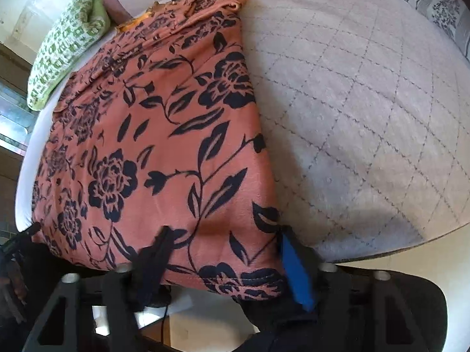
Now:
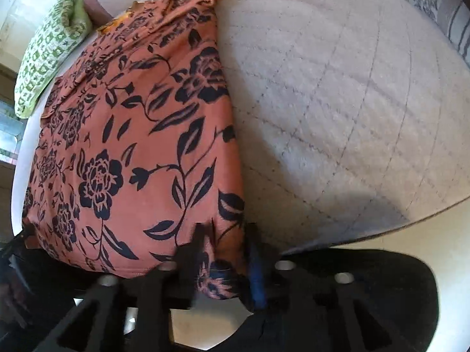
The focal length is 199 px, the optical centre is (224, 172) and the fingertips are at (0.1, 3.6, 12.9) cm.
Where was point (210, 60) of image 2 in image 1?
[236, 64]
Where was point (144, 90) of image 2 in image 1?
[165, 90]
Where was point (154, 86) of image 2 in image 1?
[176, 88]
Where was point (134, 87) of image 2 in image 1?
[154, 87]
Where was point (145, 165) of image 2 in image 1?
[163, 168]
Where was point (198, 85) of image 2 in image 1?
[224, 90]
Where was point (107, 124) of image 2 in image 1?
[124, 123]
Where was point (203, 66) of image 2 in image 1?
[228, 70]
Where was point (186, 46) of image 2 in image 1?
[210, 49]
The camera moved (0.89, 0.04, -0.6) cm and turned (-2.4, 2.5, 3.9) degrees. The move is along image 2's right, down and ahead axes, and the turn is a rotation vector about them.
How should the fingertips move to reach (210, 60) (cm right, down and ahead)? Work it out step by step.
Same point in image 1: (236, 64)
Lens distortion: too large to triangulate
Depth ≈ 14.2 cm
Right of the camera ≈ -1.1 cm
Down from the camera ≈ -9.1 cm
From the fingertips = (right, down, depth) - fingertips = (-1.1, -9.1, 14.2) - (0.1, 3.6, 12.9) = (-1.2, -12.7, 1.3) cm
Would closing now pinch that exact spot? no
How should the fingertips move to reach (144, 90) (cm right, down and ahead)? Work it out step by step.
Same point in image 1: (165, 90)
Lens distortion: too large to triangulate
Depth ≈ 15.8 cm
Right of the camera ≈ -7.2 cm
Down from the camera ≈ -7.5 cm
From the fingertips = (right, down, depth) - fingertips = (-7.2, -7.5, 15.8) - (0.1, 3.6, 12.9) = (-7.3, -11.1, 2.9) cm
Would closing now pinch that exact spot? no
